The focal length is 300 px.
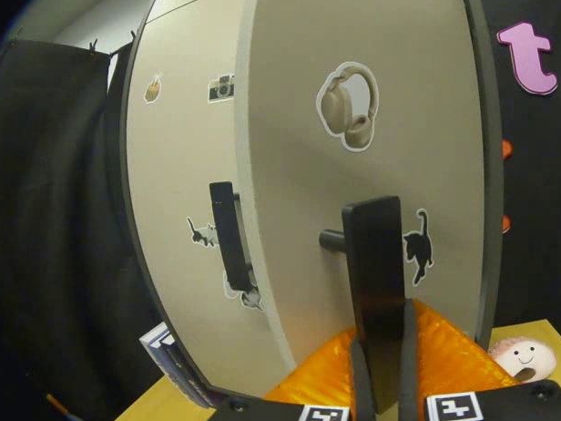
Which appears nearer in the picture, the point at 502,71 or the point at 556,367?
the point at 556,367

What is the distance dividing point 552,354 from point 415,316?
23.0 centimetres

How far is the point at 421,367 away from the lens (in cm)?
7.2

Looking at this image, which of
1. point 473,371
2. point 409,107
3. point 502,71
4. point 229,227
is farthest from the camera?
point 502,71

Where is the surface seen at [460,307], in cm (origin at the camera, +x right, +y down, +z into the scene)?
(8.9, 6.0, 12.3)

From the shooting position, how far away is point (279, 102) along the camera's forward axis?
0.276 feet

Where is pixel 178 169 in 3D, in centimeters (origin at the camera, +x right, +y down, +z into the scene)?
(-6.2, -2.6, 16.4)

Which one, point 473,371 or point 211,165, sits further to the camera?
point 211,165

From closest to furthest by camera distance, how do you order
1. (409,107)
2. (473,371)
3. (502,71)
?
(473,371) < (409,107) < (502,71)

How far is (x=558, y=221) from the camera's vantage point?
0.229 m

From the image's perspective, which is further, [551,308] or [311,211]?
[551,308]

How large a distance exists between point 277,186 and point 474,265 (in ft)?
0.357

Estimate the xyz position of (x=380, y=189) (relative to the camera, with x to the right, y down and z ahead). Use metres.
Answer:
(0.037, -0.009, 0.103)

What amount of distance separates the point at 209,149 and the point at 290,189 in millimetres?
82

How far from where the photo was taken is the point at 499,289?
27.6 centimetres

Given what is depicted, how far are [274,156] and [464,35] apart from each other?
113mm

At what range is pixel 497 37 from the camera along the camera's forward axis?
0.212 m

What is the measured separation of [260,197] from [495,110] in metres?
0.111

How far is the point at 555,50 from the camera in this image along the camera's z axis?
0.184 m

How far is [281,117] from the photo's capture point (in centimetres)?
8.5

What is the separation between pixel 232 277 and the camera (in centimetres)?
14.6

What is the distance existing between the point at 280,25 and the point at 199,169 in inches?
3.88

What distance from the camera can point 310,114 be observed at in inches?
3.50
